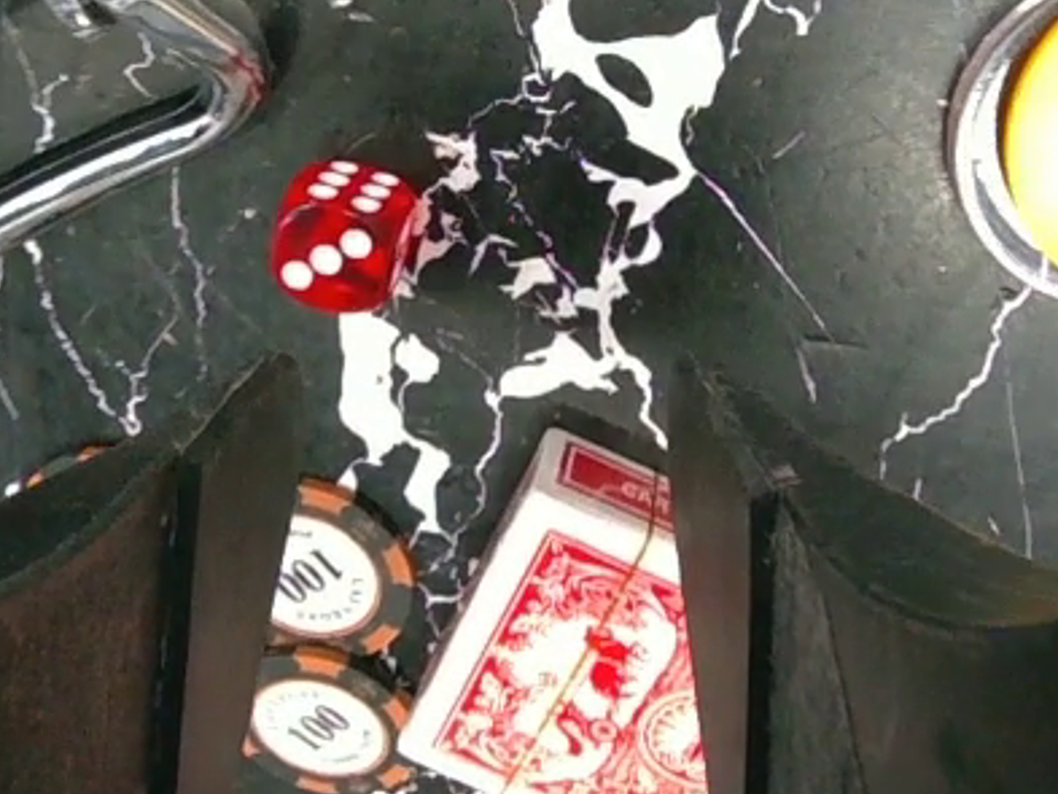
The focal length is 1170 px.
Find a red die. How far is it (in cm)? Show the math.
Location: (348, 224)
Edges: (322, 307), (369, 167)
Apparent size = √((369 − 322)² + (307 − 167)²) = 148 px
Real size ≈ 2.2 cm
Depth = focal length × real size / apparent size = 1170 × 2.2 / 148 = 17.4 cm
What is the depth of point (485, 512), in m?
0.204
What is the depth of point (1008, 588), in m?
0.073
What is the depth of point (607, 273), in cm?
18.2
